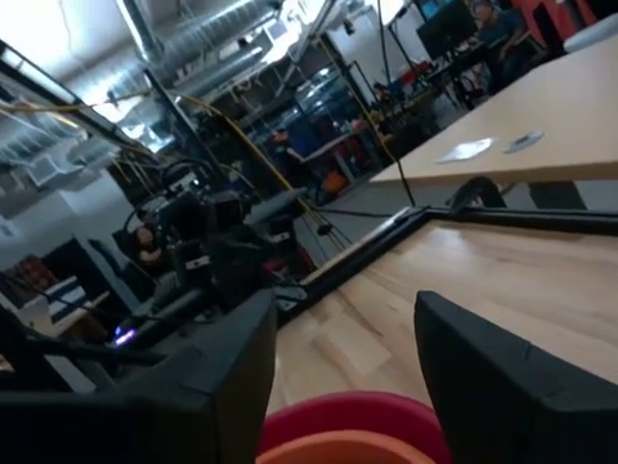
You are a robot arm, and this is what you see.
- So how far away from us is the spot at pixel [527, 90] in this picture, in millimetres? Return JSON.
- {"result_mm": 1141}
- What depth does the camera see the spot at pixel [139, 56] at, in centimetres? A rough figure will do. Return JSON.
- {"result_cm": 398}
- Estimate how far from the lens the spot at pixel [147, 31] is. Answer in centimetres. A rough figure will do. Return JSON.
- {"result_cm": 357}
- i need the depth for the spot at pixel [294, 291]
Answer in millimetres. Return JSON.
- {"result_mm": 788}
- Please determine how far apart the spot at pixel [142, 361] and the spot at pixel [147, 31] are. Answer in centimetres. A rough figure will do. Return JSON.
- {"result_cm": 363}
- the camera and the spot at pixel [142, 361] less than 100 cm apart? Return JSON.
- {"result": true}
